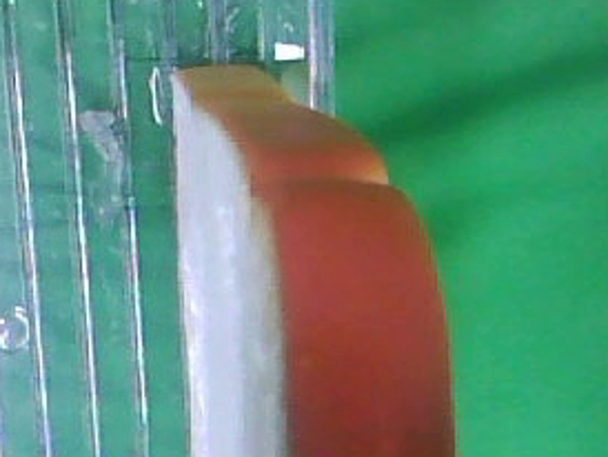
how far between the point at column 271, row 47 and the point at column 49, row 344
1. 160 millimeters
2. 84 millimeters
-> 2. 84 millimeters
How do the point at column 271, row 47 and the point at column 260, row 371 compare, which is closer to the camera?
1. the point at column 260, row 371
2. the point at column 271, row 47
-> 1. the point at column 260, row 371
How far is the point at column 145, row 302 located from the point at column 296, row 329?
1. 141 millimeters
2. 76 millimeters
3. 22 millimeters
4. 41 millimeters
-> 1. 141 millimeters
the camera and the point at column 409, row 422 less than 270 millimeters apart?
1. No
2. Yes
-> 2. Yes
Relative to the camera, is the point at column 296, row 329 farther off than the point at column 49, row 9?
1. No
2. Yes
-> 1. No
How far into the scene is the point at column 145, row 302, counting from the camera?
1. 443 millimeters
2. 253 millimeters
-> 2. 253 millimeters
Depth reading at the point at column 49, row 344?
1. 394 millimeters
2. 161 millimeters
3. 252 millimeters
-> 3. 252 millimeters
